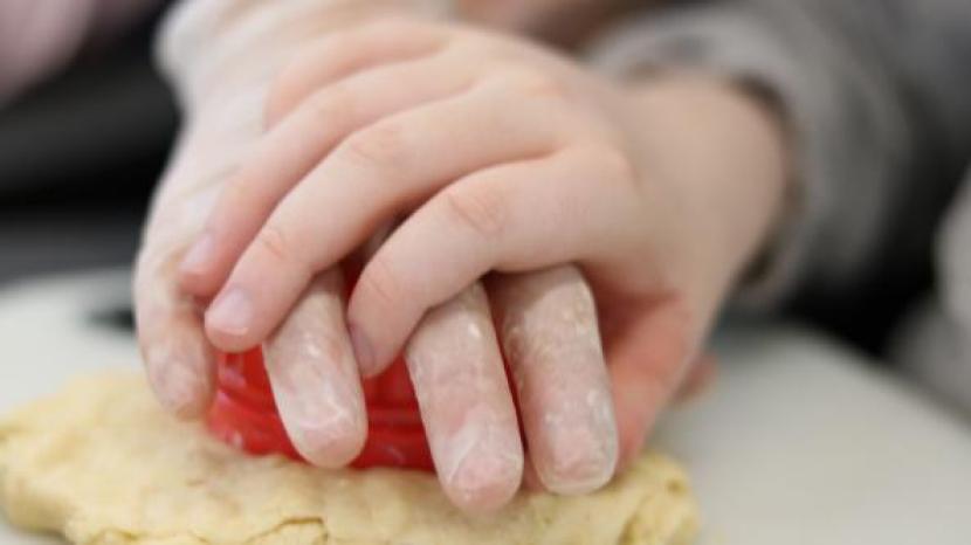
Say the depth of the red cookie cutter near (268, 433). [millimeters] No need to be exact. Leave out the unit.
445
Quick one: depth of point (817, 352)? [millimeters] No need to be exact. Leave out the unit.
588
camera to point (312, 140) distance pls
[millimeters] No need to be exact. Leave out the unit.
452
So how far away from us is point (190, 358) in this picture? [millimeters] No need to be exact. Leave out the unit.
430
Say how far point (817, 352) is from the red cookie cutter near (268, 433). [millimeters] No need to be exact. Leave out the unit.
213
the depth at point (938, 374)? [millimeters] No need to be exact. Leave out the unit.
582
